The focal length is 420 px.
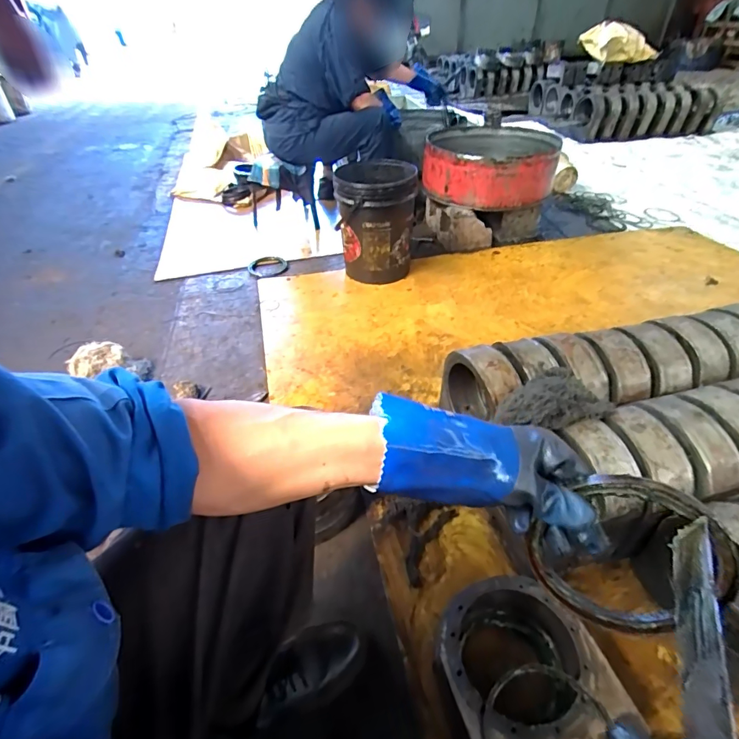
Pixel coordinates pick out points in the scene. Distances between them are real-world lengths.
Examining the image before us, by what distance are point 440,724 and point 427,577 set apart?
22.0 centimetres

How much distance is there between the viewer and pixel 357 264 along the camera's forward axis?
1707 millimetres

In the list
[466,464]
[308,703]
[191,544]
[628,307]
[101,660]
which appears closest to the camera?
[101,660]

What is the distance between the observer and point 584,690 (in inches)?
23.03

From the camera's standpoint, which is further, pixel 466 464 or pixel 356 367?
pixel 356 367

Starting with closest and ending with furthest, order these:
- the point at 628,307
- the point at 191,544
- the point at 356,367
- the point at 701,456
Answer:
the point at 191,544, the point at 701,456, the point at 356,367, the point at 628,307

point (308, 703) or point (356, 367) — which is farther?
point (356, 367)

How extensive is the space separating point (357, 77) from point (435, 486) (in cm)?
196.6

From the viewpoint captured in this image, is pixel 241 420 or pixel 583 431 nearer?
pixel 241 420

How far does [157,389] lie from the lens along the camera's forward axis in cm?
35.2

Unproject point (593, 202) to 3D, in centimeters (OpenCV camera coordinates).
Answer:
(127.1, -94.7, 240.8)

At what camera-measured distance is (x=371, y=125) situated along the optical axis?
188.3 cm

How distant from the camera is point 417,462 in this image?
32.9cm

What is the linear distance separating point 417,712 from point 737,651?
0.51 meters

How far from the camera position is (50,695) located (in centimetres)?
22.9

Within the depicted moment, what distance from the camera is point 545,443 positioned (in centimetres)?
36.2

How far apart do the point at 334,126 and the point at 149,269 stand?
1106 millimetres

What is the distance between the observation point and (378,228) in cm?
156.4

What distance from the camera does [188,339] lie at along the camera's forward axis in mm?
1503

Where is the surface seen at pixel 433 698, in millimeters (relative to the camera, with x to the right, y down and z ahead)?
(101, 518, 668)

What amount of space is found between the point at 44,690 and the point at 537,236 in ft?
7.40

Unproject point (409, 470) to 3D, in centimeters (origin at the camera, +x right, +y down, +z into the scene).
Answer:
(3.1, 7.9, 33.1)

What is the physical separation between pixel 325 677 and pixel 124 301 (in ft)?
5.51
